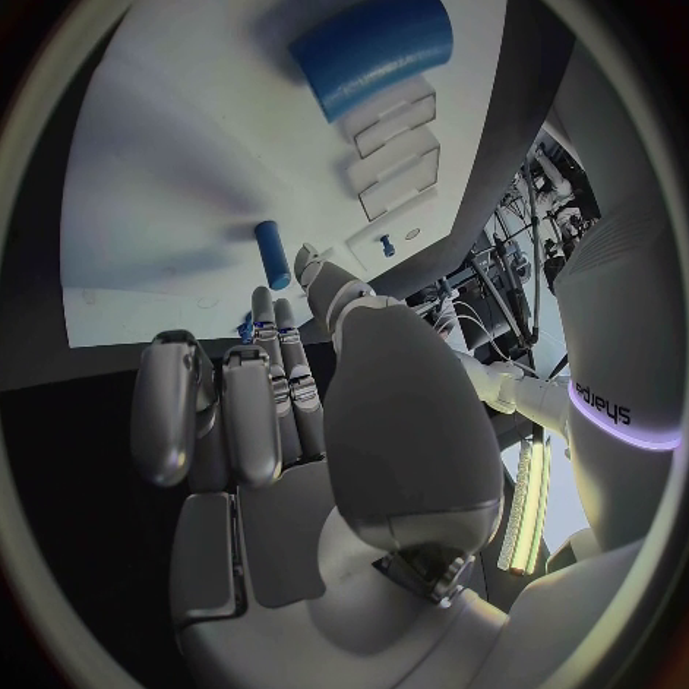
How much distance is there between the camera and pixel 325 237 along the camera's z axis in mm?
189

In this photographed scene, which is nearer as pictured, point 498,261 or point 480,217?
point 480,217

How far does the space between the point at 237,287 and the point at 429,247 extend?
338 mm

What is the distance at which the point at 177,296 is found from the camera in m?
0.142

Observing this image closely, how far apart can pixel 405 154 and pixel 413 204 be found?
9.0 centimetres

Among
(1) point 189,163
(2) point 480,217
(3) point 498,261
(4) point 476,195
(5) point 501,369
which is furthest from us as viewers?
(3) point 498,261

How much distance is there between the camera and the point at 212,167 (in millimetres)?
75

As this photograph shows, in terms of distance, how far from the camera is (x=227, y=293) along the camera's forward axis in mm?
187

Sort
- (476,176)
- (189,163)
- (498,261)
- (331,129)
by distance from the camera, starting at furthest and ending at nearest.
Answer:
(498,261) → (476,176) → (331,129) → (189,163)

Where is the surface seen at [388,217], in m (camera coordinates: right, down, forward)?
(0.048, -0.111, 0.195)

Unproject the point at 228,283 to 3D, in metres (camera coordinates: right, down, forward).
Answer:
(-0.116, -0.050, 0.174)

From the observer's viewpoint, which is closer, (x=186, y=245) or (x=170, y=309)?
(x=186, y=245)

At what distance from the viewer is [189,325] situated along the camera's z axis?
0.196 meters

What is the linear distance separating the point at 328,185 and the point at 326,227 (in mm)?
46

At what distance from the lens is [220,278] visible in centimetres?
16.0

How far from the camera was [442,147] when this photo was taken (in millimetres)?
128

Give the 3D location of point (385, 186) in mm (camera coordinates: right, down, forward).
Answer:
(33, -99, 134)

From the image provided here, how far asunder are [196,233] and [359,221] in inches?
5.88

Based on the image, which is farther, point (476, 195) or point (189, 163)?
point (476, 195)

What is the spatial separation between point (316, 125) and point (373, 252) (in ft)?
0.602

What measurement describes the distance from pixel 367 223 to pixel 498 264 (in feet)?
2.722

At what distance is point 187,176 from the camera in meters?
0.070

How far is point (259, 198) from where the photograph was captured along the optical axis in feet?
0.365
